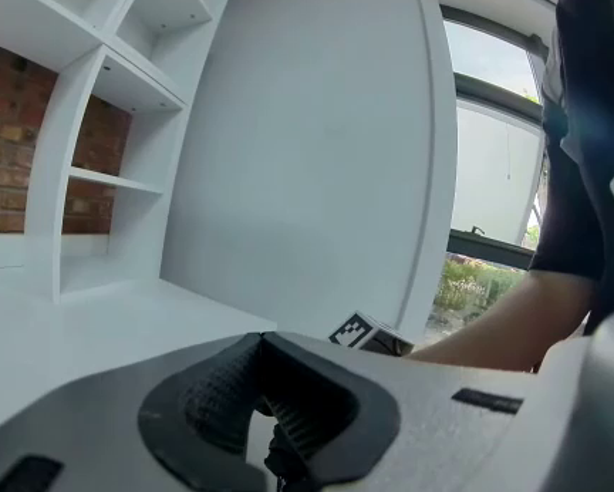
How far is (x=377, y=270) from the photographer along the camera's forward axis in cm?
77.3

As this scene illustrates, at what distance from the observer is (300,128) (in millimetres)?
761

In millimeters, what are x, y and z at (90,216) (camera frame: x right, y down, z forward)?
(-706, -86, 482)

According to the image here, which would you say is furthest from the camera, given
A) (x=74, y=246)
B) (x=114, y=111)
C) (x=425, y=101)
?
(x=425, y=101)

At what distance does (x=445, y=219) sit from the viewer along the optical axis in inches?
28.93

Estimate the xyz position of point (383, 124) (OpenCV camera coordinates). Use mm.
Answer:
(299, -441, 736)

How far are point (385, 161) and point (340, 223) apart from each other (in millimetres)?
280

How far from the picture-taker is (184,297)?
483mm

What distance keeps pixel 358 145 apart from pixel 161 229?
2.358 ft

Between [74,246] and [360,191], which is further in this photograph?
[360,191]

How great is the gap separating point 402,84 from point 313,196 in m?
0.587

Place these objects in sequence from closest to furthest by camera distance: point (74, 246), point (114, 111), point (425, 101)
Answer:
point (74, 246) → point (114, 111) → point (425, 101)

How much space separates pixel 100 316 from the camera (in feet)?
0.893

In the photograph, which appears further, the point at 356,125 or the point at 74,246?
the point at 356,125

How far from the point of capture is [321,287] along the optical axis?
2.605ft

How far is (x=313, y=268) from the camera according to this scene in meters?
0.791

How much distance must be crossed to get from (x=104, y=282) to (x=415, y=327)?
0.974 meters

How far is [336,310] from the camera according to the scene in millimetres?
794

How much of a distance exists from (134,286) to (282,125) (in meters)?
0.756

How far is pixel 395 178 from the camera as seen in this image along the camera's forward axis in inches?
29.42

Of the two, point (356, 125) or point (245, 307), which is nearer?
point (356, 125)

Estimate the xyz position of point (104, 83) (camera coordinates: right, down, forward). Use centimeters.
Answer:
(-46.4, -39.5, 28.4)

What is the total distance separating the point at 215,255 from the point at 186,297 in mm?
356
